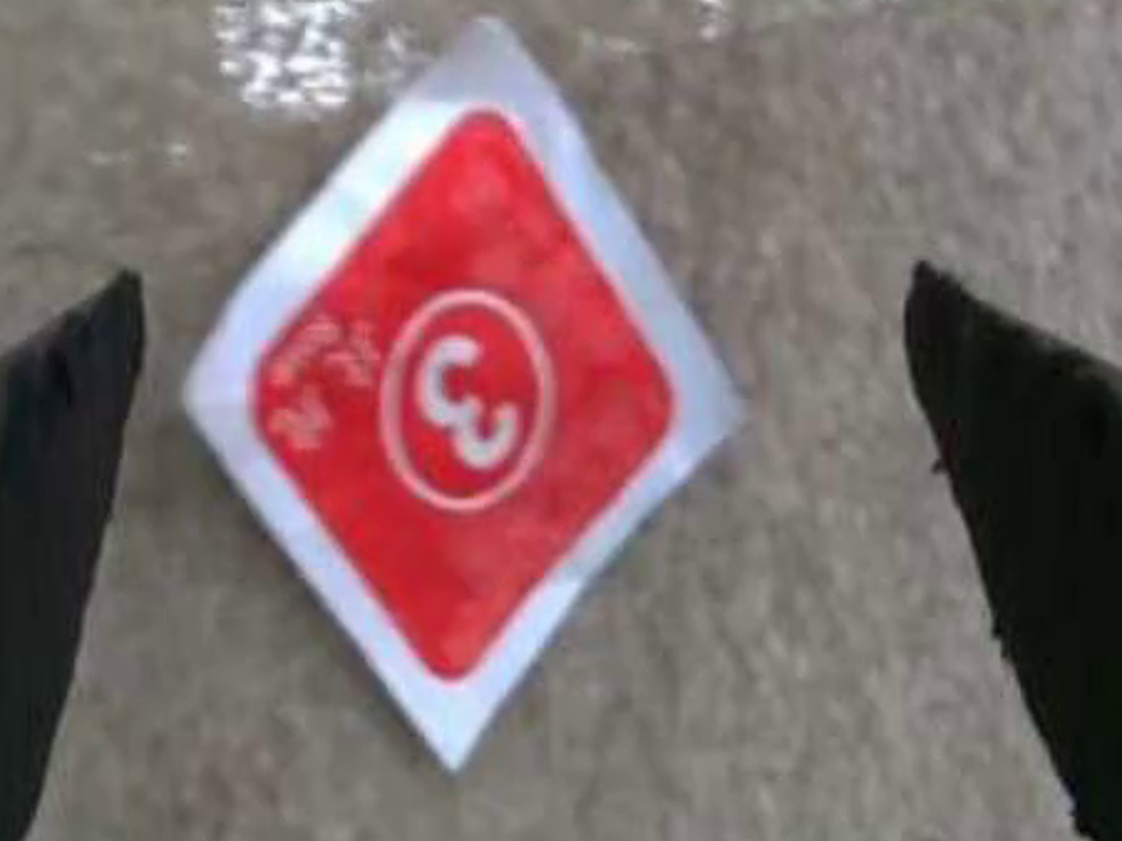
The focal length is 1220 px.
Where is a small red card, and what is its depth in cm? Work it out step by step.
Location: (462, 380)
Opposite edges: (286, 238), (631, 525)
Size in pixels = √((631 - 286)² + (525 - 238)²) = 449 px
Actual size ≈ 5.6 cm
Depth = focal length × actual size / size in pixels = 1220 × 5.6 / 449 = 15.2 cm
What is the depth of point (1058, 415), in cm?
11.4
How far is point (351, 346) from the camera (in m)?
0.156
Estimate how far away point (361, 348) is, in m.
0.157
